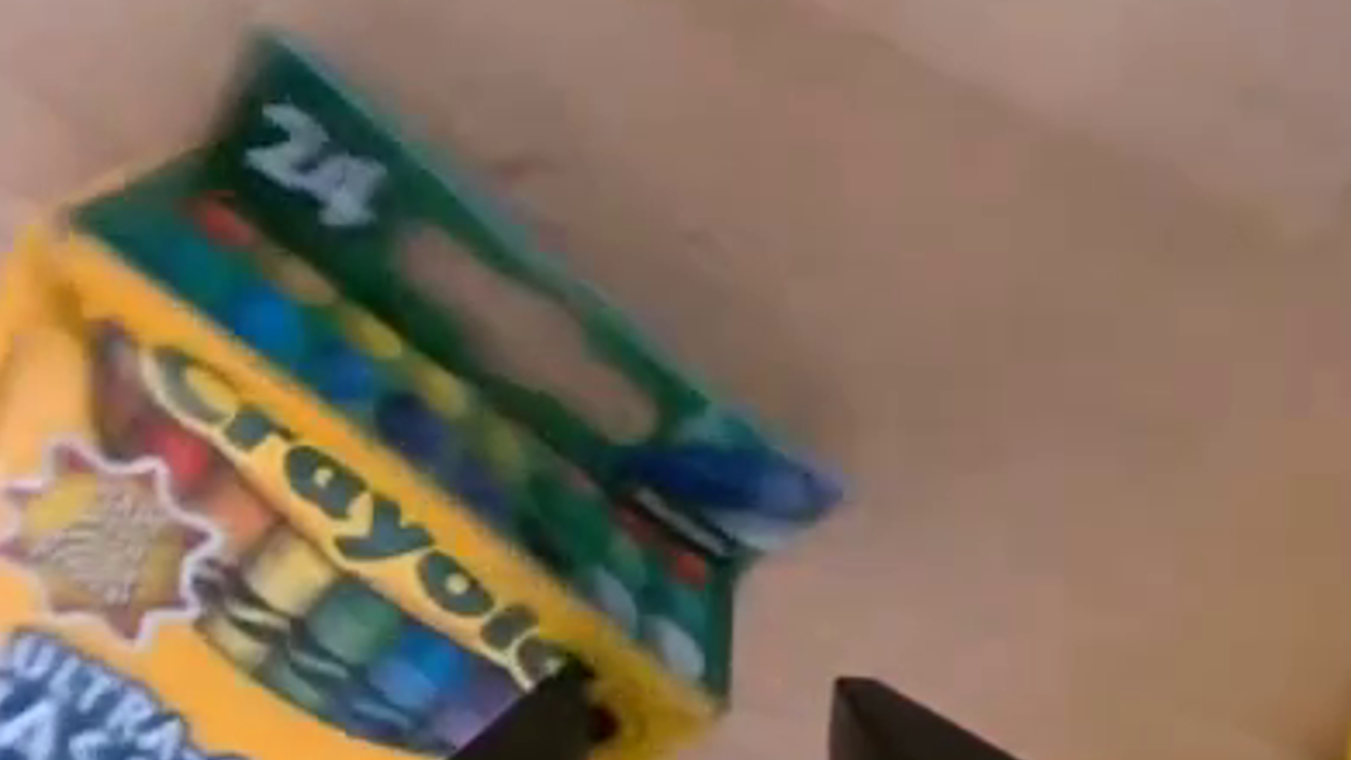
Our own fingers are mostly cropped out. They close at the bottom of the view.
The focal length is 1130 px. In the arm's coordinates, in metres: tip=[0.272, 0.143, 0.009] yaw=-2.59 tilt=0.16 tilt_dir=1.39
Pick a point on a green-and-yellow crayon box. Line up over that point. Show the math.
Green-and-yellow crayon box: pixel (209, 613)
Going straight down, the gripper lands at: (724, 728)
Gap right in the image ≈ -0.050 m
Gap up in the image ≈ 0.011 m
Image right, in the arm's axes = (cos(yaw), sin(yaw)) = (cos(-2.59), sin(-2.59)) = (-0.852, -0.524)
Image up, in the arm's axes = (-sin(yaw), cos(yaw)) = (0.524, -0.852)
Move = gap right * image right + gap up * image up = -0.050 * (-0.852, -0.524) + 0.011 * (0.524, -0.852) = (0.048, 0.017) m
Target = tip + move = (0.272, 0.143) + (0.048, 0.017) = (0.320, 0.160) m
Length of the move = sqrt(0.048^2 + 0.017^2) = 0.051 m
Lined up before the move (within 0.02 m)? 0.051 >= 0.02, so no
